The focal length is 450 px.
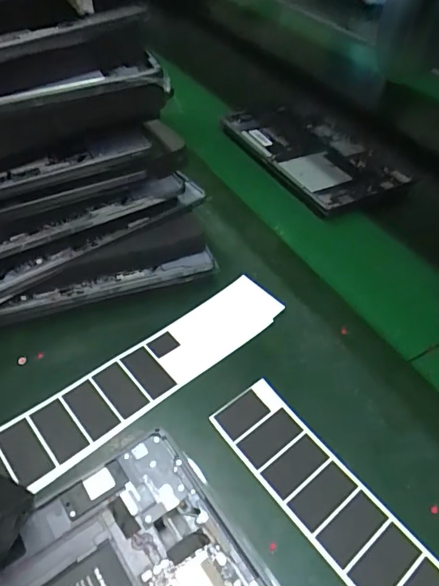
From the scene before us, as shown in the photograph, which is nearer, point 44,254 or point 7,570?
point 7,570

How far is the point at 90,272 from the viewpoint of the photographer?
0.407m

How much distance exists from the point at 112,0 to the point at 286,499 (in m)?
0.372

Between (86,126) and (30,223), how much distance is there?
9.5 cm

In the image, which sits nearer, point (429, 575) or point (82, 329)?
point (429, 575)

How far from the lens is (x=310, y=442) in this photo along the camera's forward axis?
0.344m

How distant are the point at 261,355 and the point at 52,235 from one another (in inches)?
8.14

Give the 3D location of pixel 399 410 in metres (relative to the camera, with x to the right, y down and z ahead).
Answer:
(0.143, 0.093, 0.356)

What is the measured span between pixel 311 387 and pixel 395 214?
376 mm

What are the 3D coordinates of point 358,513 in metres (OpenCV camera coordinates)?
(0.096, 0.152, 0.311)

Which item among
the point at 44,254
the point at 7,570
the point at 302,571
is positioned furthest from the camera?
the point at 44,254

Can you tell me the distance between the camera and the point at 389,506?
0.317 m

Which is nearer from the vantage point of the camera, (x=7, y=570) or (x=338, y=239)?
(x=7, y=570)

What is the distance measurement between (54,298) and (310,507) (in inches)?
10.53

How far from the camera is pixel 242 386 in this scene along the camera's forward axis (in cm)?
36.9

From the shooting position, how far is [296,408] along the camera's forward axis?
1.189 ft

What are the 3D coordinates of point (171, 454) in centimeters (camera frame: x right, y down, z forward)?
(-3.2, 10.9, 30.5)

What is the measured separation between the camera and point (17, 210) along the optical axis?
1.153 feet

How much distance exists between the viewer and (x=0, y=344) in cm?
38.5

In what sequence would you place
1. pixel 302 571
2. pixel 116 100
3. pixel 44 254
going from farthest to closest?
pixel 44 254
pixel 116 100
pixel 302 571

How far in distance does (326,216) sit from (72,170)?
0.316 metres

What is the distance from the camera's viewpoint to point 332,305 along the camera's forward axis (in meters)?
0.436

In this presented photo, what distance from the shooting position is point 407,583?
0.929 feet
